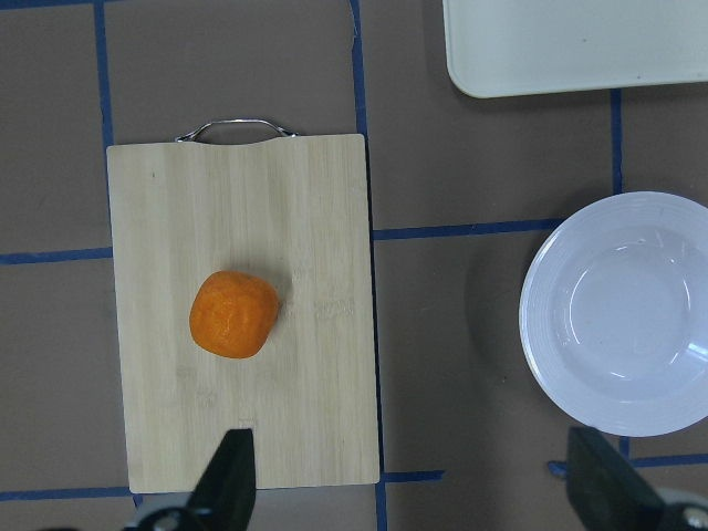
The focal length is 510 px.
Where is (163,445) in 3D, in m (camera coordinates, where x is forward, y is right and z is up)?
(0.511, -0.193, -0.177)

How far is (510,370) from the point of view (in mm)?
508

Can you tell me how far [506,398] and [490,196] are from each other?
201 mm

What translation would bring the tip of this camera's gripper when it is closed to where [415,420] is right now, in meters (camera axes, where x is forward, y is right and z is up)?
(0.351, 0.046, -0.095)

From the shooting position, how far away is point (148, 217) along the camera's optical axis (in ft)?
1.641

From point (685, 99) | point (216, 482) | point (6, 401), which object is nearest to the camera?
point (216, 482)

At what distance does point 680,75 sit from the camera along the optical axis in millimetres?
486

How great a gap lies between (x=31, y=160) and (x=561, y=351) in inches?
21.56

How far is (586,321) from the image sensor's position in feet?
1.630

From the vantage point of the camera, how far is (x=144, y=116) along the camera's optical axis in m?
0.500

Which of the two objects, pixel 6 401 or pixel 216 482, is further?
pixel 6 401

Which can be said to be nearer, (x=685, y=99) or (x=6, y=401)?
(x=685, y=99)

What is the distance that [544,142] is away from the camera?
0.494 metres

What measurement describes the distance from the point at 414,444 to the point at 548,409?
0.137 m

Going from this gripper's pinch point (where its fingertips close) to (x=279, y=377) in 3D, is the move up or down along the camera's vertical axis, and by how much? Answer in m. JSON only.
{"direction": "down", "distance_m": 0.051}

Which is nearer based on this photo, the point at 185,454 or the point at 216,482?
the point at 216,482

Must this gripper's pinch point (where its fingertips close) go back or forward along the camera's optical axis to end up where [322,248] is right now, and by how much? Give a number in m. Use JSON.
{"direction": "forward", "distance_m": 0.338}

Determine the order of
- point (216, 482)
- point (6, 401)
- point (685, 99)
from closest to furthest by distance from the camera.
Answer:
point (216, 482) → point (685, 99) → point (6, 401)

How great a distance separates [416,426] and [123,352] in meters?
0.300

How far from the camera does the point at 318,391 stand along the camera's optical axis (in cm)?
50.5

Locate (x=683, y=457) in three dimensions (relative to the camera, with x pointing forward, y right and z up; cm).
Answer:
(51.1, 32.7, -19.0)

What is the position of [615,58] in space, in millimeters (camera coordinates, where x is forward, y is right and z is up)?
(486, 246, 199)

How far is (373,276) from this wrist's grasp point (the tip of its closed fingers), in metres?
0.348

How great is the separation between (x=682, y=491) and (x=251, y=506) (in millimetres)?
531

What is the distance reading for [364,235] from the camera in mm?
497

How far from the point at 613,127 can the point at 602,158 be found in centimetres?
3.1

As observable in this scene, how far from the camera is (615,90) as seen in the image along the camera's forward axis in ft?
1.605
